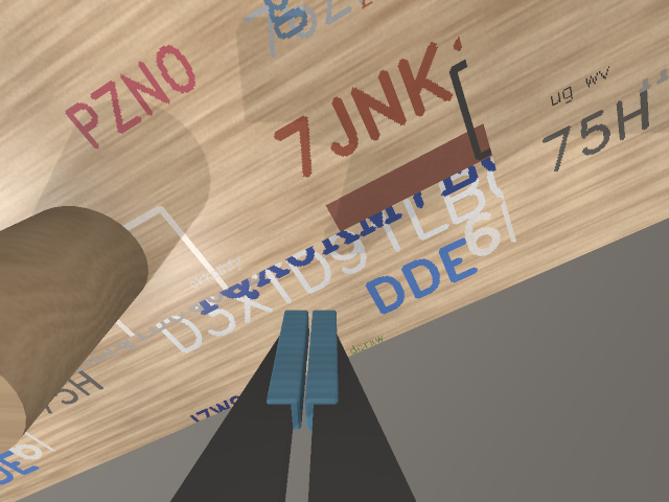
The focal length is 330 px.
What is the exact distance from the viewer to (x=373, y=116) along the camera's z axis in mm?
86

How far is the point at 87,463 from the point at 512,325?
3.437 ft

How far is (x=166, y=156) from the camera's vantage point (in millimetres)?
87

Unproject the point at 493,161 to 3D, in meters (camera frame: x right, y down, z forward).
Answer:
(0.046, -0.026, 0.094)

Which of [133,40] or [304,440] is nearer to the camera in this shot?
[133,40]

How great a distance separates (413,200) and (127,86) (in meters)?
0.080

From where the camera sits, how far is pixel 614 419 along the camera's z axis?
47.45 inches

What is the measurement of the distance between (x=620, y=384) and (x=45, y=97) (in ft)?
5.096

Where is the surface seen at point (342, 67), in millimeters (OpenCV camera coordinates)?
(2, -45, 81)

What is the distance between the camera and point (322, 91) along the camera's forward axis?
83mm

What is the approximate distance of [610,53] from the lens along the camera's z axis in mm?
83

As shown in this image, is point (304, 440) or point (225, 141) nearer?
point (225, 141)

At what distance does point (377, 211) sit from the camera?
98 mm

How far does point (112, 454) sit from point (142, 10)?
6.44 inches

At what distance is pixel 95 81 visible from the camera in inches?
3.09

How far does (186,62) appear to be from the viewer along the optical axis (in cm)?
7.8

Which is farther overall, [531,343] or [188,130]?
[531,343]
